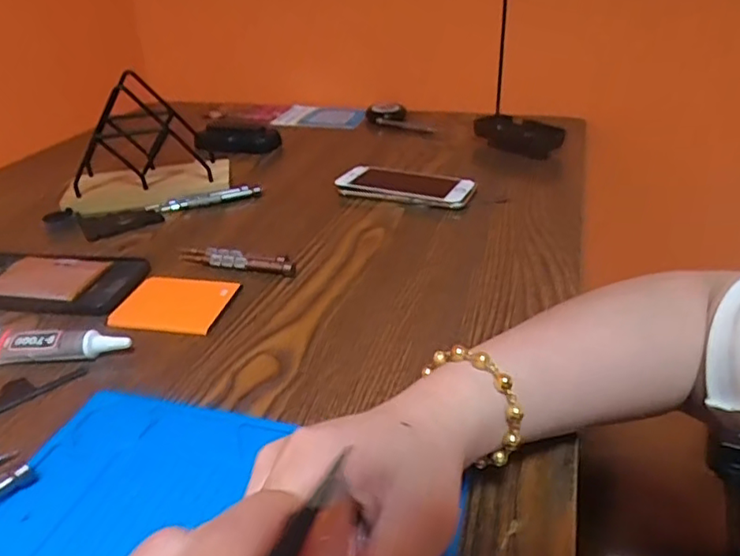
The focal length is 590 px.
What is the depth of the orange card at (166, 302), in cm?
44.9
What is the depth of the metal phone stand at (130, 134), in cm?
62.6
